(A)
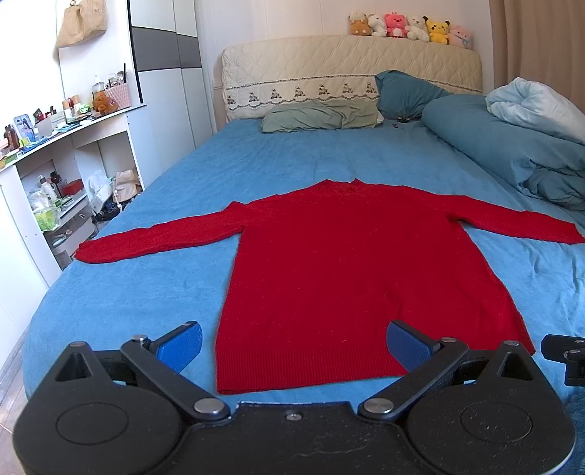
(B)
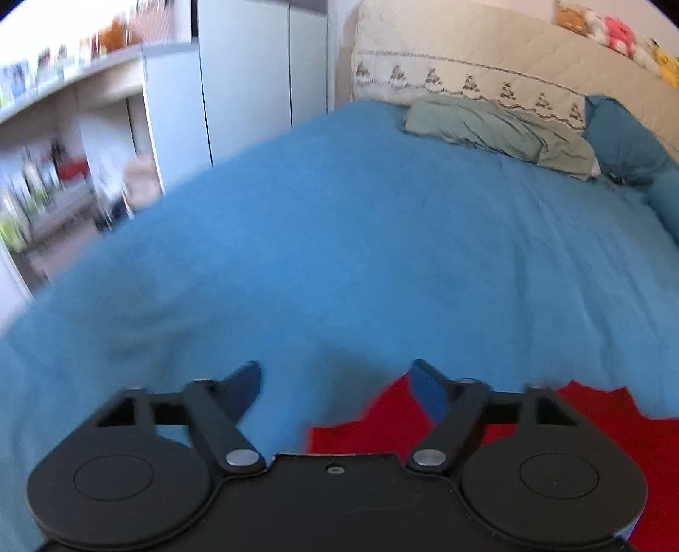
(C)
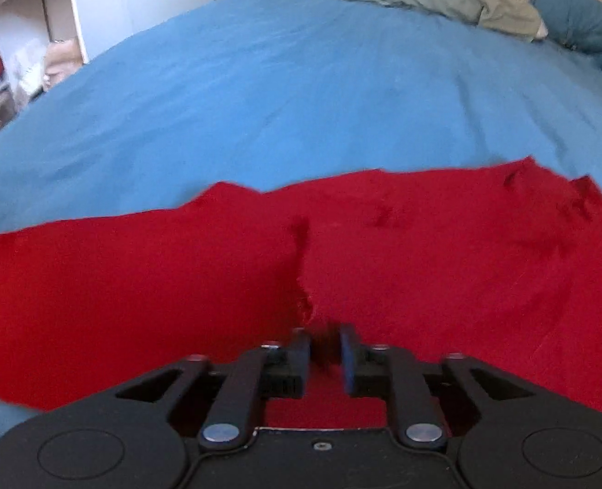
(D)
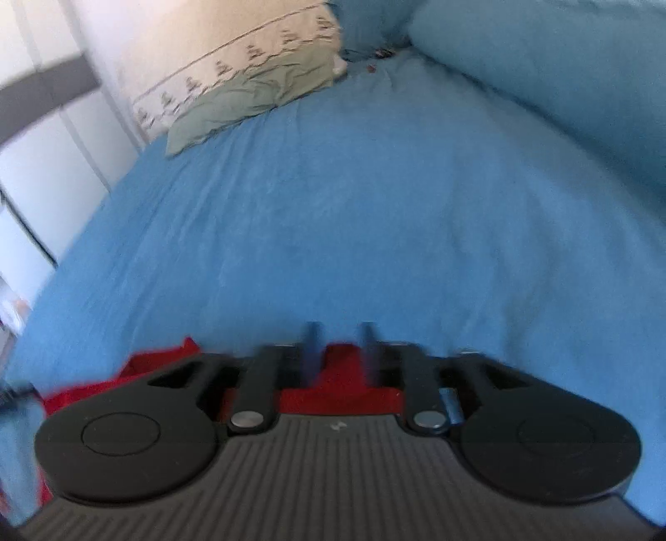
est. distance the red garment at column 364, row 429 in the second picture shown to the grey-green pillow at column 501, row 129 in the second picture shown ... 35.8 in.
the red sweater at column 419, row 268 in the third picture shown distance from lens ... 7.0 in.
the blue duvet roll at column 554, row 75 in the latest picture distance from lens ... 9.7 in.
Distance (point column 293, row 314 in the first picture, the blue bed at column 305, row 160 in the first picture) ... 27.1 in.
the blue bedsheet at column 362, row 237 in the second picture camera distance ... 15.2 in.
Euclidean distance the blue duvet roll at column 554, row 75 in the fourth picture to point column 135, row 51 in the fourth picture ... 61.8 in.
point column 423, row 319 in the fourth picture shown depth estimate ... 8.0 in.
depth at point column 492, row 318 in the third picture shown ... 6.2 in.
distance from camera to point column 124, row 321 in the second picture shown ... 10.5 in.
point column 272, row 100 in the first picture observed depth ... 67.4 in.
